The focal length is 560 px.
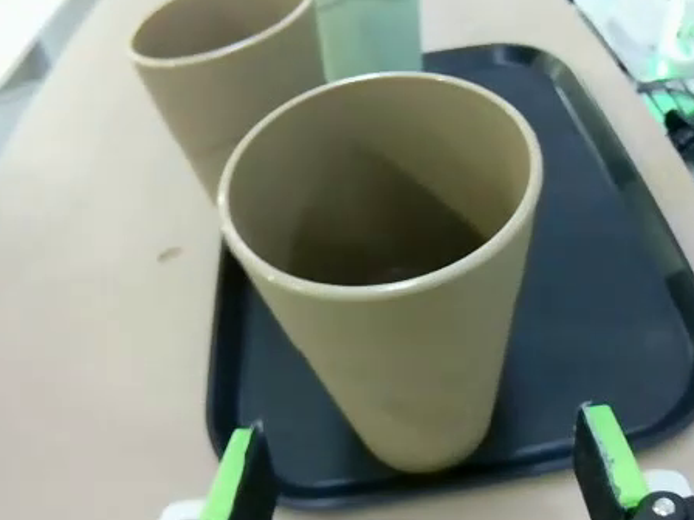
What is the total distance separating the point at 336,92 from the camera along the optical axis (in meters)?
0.173

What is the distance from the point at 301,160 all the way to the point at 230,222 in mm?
48

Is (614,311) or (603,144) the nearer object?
(614,311)

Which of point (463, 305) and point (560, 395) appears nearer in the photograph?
point (463, 305)

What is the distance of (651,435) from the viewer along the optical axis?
0.732 feet

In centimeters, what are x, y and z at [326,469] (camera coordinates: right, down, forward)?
(-1.1, 9.9, 25.6)

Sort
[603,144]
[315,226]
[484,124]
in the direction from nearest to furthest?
[484,124], [315,226], [603,144]

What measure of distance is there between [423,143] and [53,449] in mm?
270

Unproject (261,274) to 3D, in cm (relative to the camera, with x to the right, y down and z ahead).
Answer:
(-2.0, 0.3, 13.1)

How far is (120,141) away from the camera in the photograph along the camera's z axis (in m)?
0.468

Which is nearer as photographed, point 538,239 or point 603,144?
point 538,239

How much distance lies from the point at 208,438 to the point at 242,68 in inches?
7.23

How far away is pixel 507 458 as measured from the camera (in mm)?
241

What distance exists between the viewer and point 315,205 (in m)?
0.195

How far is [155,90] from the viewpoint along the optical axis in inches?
8.58

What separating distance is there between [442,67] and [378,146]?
0.283 m

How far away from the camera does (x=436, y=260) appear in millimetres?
232

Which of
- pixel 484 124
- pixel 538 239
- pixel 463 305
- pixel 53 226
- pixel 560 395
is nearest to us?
pixel 463 305

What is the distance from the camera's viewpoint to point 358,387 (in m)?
0.165

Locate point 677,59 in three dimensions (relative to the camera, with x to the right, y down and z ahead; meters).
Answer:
(0.417, -0.255, 0.601)

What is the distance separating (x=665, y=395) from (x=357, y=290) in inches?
7.95

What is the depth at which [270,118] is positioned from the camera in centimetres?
16.8

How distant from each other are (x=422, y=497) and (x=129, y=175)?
0.334m
